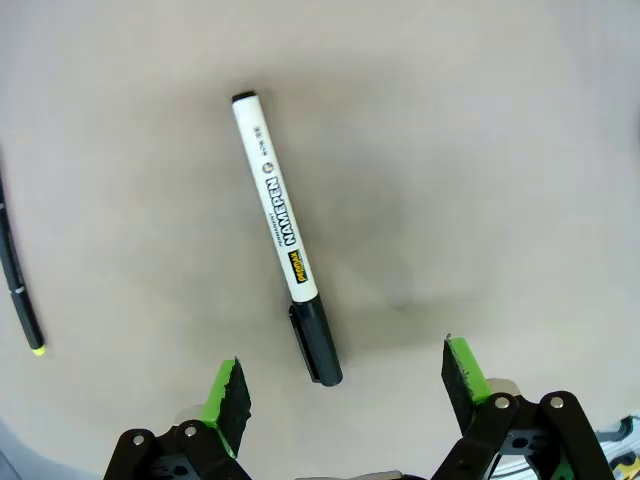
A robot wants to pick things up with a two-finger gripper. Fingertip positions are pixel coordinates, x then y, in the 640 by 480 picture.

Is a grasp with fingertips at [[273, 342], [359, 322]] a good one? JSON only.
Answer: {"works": true}

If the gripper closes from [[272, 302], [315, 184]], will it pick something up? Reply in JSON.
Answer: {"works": false, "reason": "slips"}

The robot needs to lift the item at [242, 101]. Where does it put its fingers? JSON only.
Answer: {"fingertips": [[256, 262], [332, 246]]}

